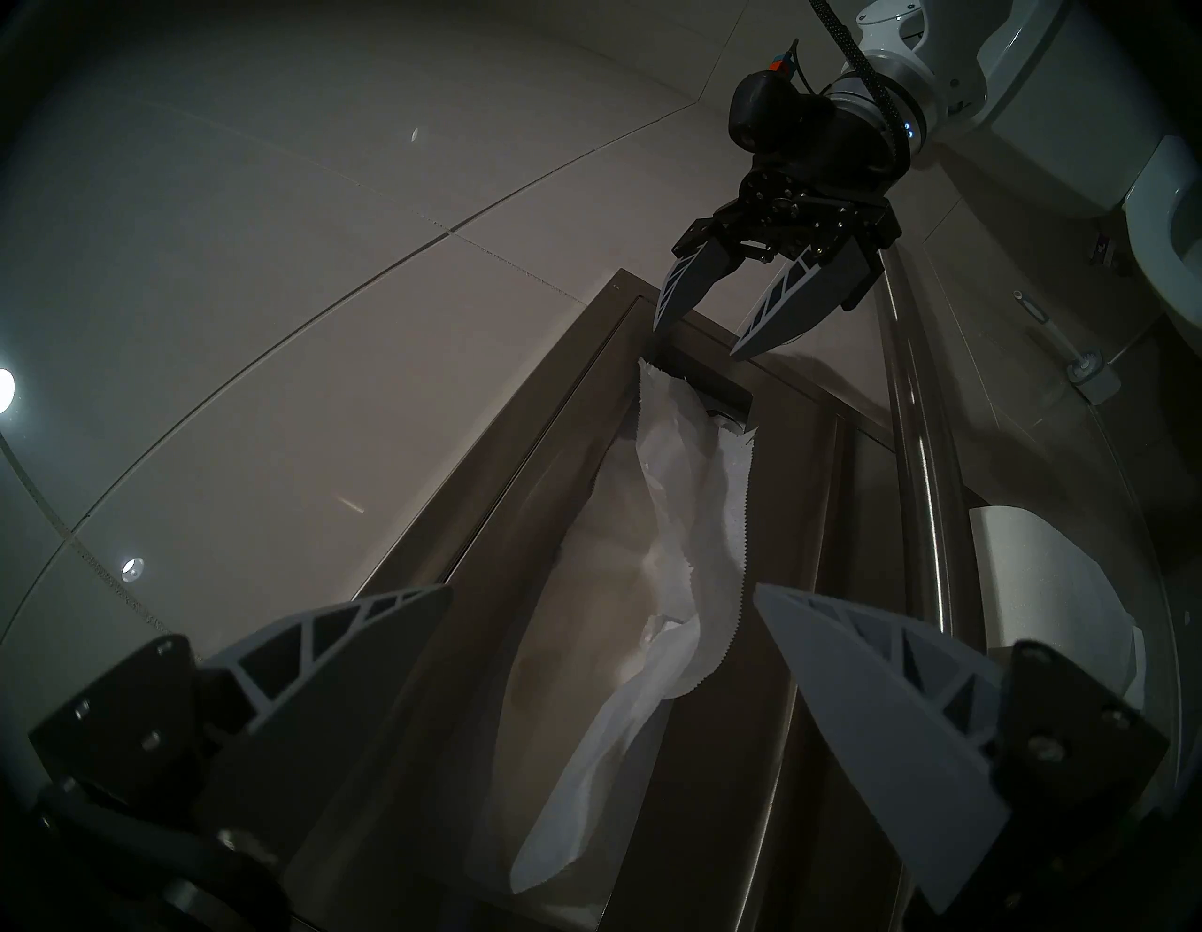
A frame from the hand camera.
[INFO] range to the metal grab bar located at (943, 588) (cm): 20.5
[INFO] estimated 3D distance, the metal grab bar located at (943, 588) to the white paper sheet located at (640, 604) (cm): 15.1
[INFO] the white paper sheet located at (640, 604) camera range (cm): 22.7
